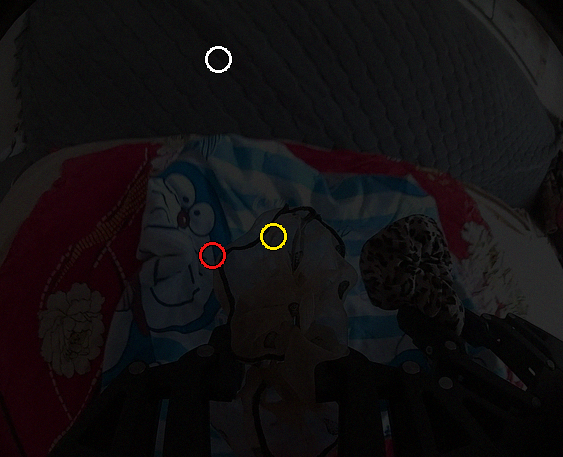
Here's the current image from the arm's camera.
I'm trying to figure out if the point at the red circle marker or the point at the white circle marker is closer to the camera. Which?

point at the red circle marker

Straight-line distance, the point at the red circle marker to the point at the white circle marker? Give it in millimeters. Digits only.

345

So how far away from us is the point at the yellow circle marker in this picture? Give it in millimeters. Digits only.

94

